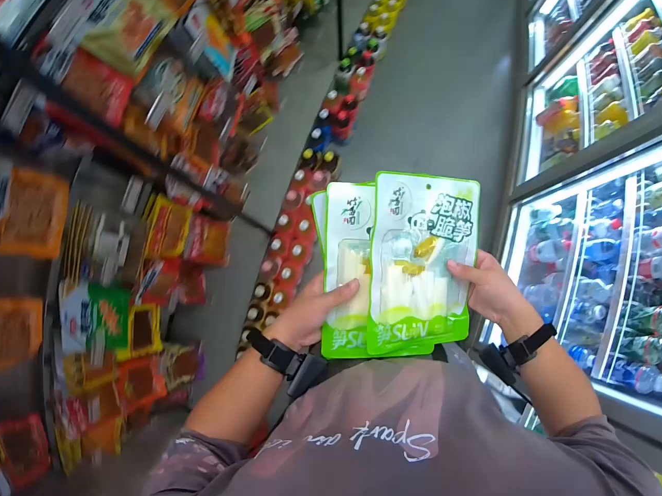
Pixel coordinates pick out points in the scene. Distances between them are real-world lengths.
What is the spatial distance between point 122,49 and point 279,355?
638 mm

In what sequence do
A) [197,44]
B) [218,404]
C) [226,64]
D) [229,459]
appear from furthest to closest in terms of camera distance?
1. [226,64]
2. [197,44]
3. [218,404]
4. [229,459]

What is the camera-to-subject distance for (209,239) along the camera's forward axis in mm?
1267

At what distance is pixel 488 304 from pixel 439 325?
7.7cm

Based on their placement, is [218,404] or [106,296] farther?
[106,296]

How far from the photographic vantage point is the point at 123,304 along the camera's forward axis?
0.773 m

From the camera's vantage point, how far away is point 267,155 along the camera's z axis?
1.334 metres

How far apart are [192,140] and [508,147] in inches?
60.64

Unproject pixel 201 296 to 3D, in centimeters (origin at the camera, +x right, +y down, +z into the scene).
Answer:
(-57.1, 21.2, 130.4)

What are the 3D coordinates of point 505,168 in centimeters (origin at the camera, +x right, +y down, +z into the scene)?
(93.8, -43.4, 149.7)

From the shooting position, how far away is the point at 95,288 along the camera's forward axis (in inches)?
25.53

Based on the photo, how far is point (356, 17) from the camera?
1.444 metres

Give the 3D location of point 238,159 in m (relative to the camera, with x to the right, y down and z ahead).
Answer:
(-0.409, -0.379, 1.309)

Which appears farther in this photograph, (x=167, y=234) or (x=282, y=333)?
(x=167, y=234)

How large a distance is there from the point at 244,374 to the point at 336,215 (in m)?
0.237

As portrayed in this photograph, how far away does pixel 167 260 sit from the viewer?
943mm

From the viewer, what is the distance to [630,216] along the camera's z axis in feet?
2.015

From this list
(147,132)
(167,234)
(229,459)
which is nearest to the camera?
(229,459)

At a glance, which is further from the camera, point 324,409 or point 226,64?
point 226,64

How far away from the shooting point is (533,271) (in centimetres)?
120.4

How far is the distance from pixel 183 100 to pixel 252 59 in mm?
394

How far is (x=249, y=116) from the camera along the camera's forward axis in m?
1.251

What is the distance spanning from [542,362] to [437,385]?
0.154 metres
